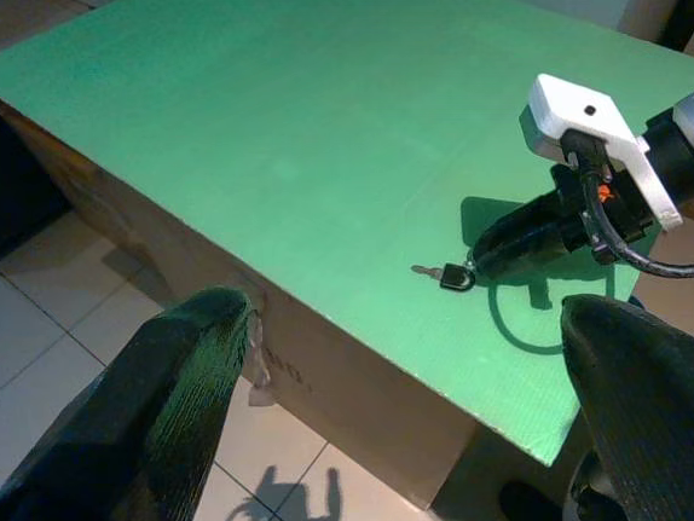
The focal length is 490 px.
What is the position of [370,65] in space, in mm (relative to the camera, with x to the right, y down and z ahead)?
(23, -188, 477)

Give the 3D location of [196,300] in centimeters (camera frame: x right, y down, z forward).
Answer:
(-2.6, 0.7, 8.7)

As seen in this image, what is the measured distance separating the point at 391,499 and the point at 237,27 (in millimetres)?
674

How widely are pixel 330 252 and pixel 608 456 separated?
27.2 cm

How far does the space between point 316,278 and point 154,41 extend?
13.60 inches

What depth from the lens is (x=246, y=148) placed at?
0.407m

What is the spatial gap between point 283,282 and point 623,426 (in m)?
0.269

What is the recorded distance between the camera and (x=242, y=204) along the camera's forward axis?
14.58 inches

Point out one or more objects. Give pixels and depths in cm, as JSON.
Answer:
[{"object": "key", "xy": [445, 275], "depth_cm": 32.7}]

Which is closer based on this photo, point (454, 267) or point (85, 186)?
point (454, 267)

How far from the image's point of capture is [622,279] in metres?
0.323

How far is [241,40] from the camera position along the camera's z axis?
0.509 m

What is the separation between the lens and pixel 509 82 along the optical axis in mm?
459

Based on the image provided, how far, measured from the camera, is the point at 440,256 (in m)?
0.340

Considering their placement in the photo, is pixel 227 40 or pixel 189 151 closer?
pixel 189 151

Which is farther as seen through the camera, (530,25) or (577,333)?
(530,25)

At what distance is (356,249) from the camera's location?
34.5cm

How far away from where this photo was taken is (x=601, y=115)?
0.765 feet
